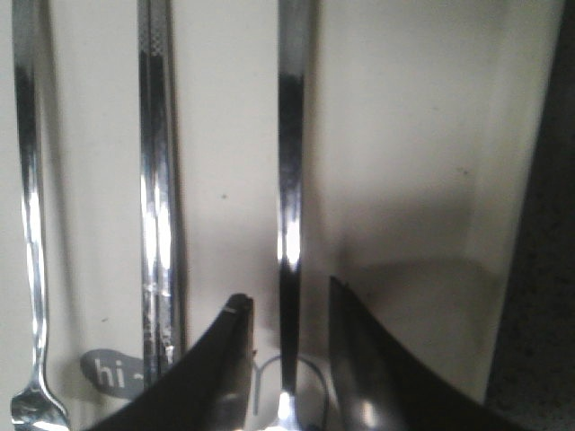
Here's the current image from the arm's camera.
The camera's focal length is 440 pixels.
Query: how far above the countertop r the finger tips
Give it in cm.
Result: 1.7cm.
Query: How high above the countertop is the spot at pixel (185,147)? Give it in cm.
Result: 0.0cm.
